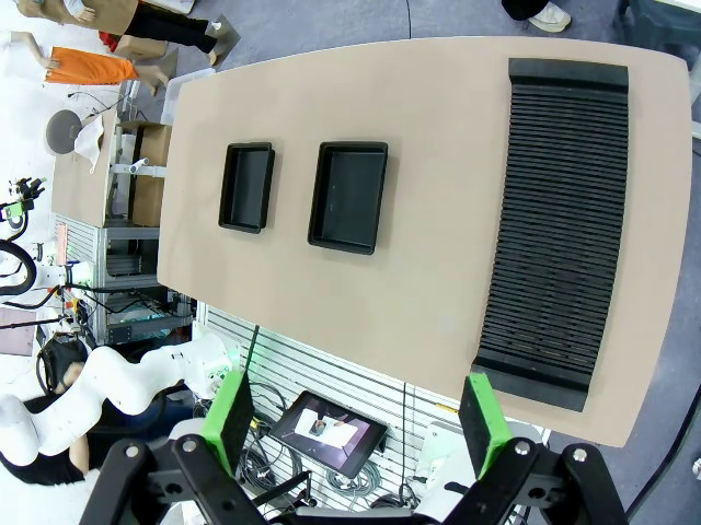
[request] How far off is the spot at x=487, y=58 from whoever took this picture?
[reply] 0.536 m
[request] How far does the rack at x=560, y=208 sit from the spot at x=225, y=15?
[reply] 2.636 m
[request] Quick one: depth of the rack at x=560, y=208?
[reply] 0.483 m
[request] the depth at the spot at x=264, y=334?
[reply] 1.032 m
[request] The spot at x=364, y=146 is how far from the camera?
[reply] 0.644 m
